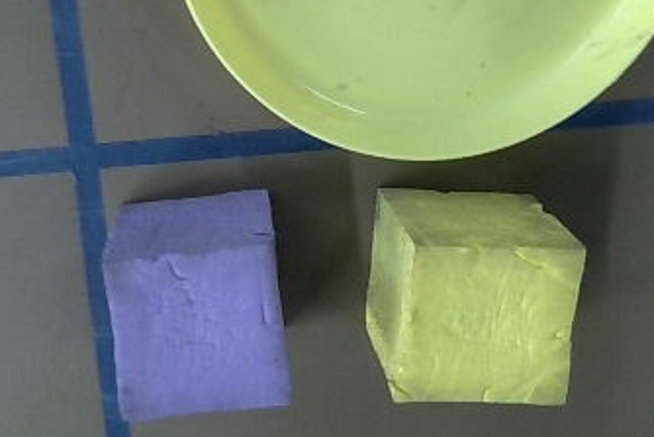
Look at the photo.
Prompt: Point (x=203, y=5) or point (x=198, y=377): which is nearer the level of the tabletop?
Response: Point (x=203, y=5)

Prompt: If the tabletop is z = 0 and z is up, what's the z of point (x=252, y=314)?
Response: About 2.3 inches

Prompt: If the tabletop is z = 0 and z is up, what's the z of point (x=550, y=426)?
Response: About 0.0 inches

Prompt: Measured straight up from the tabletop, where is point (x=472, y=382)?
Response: About 2.3 inches

